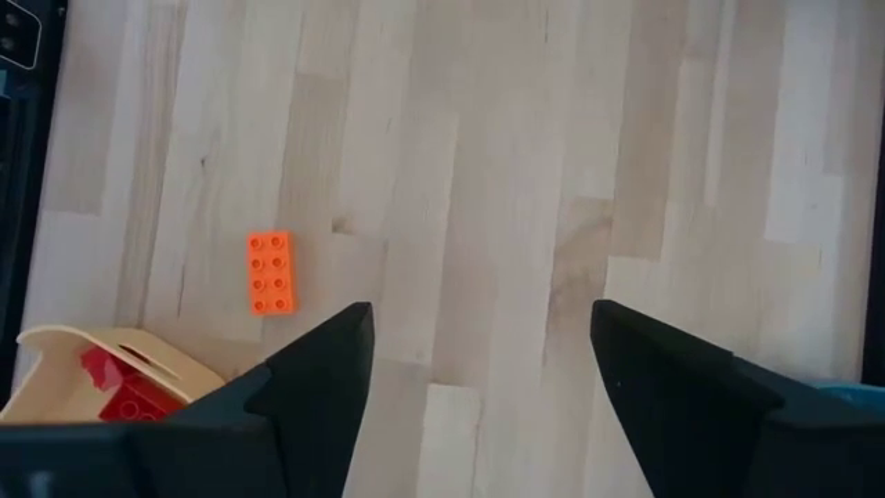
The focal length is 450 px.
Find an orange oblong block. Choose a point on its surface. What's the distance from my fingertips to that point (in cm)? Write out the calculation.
Where the fingertips would meet: at (481, 326), depth ≈ 10.9 cm
Orange oblong block: at (271, 248), depth ≈ 35.0 cm
Forward = object depth − fingertip depth = 35.0 − 10.9 = 24.1 cm
Right of the fingertips ≈ -14.0 cm
Down from the fingertips ≈ -2.0 cm
Distance = √(forward² + right² + down²) = √(24.1² + (-14.0)² + (-2.0)²) = 27.9 cm
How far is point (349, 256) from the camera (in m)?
0.37
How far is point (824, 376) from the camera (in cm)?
39.6
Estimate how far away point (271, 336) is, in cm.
36.8
